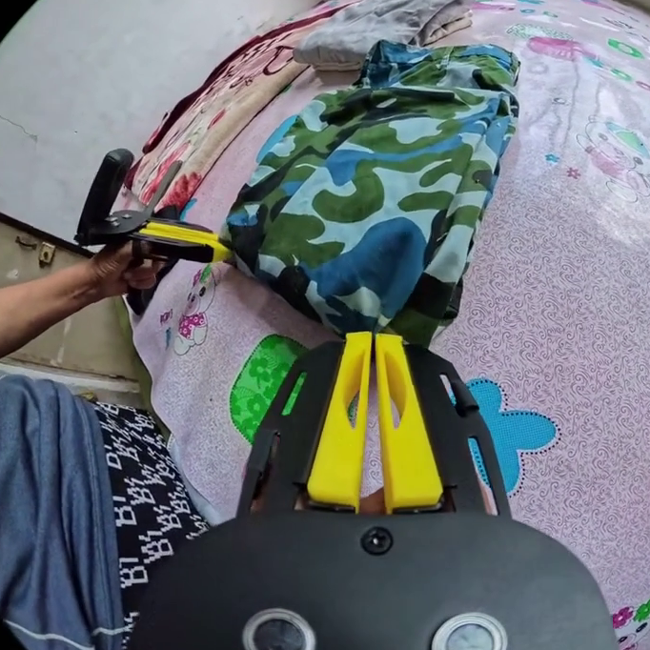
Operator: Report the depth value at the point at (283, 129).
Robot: 0.524 metres.
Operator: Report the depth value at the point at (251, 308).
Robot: 0.395 metres.
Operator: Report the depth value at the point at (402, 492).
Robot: 0.057 metres.
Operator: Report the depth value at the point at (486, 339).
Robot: 0.231 metres.
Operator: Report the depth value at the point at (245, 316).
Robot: 0.397 metres.
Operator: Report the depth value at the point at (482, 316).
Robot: 0.238 metres.
